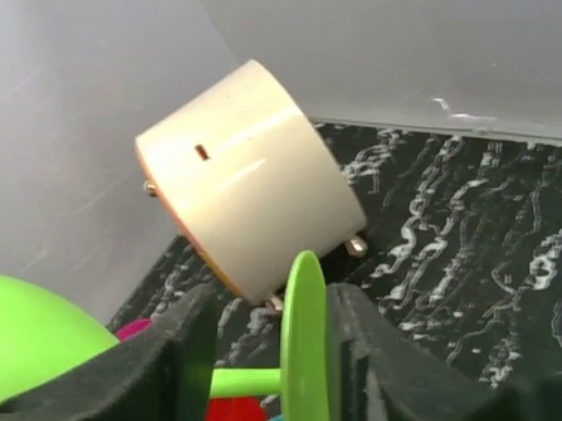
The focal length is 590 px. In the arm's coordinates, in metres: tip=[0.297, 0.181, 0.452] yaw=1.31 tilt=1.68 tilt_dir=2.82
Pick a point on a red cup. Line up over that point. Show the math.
Red cup: at (233, 417)
Spot straight below the gripper: (280, 305)
Gap right in the picture ≈ -0.189 m
Gap up in the picture ≈ 0.144 m, after correcting for the viewing angle (in raw pixels, the point is below the landing spot)
Picture right, in the arm's axes = (cos(yaw), sin(yaw)) = (cos(1.31), sin(1.31)) = (0.258, 0.966)
Picture up, in the arm's axes = (-sin(yaw), cos(yaw)) = (-0.966, 0.258)
Move = gap right · picture right + gap up · picture up = -0.189 · (0.258, 0.966) + 0.144 · (-0.966, 0.258) = (-0.188, -0.145) m
New position = tip + move = (0.297, 0.181) + (-0.188, -0.145) = (0.109, 0.036) m
Length of the move = √((-0.188)² + (-0.145)²) = 0.237 m
Lined up before moving (within 0.02 m)? 0.237 ≥ 0.02, so no
